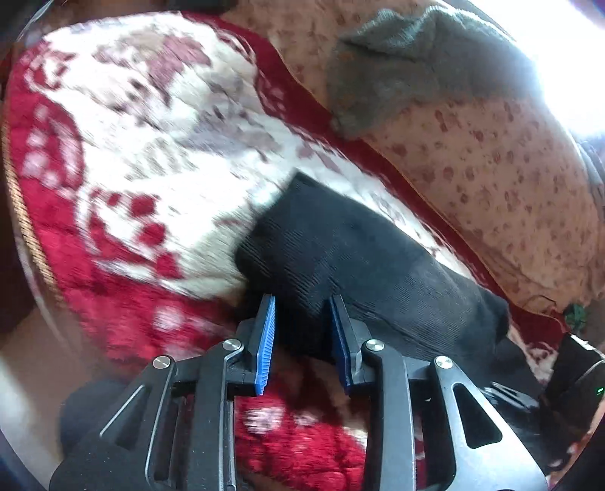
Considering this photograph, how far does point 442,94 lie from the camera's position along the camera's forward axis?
34.8 centimetres

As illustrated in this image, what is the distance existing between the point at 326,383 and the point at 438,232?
0.355m

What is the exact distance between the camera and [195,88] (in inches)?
9.28

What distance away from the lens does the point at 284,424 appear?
107mm

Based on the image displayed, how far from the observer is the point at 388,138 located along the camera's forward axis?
0.414 m

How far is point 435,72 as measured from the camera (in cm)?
32.6

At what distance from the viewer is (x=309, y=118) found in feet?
1.288

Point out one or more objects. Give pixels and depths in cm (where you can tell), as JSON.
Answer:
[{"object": "grey garment", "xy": [416, 68], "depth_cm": 33.0}, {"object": "beige flowered cushion", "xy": [510, 181]}, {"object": "pants", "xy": [340, 257], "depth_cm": 14.5}]

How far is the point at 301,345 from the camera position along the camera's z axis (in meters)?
0.125

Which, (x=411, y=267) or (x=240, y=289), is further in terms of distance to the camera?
(x=411, y=267)

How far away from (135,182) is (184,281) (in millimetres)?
108

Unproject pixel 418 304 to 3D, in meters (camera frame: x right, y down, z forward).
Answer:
(0.093, 0.046, 0.162)

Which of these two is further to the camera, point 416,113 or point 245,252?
point 416,113

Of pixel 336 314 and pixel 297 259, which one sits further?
pixel 297 259

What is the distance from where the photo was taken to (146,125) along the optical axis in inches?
7.70

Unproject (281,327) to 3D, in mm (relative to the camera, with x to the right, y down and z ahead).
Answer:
(-10, 46, 128)

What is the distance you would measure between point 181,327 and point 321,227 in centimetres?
10.7

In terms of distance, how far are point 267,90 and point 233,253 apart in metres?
0.346
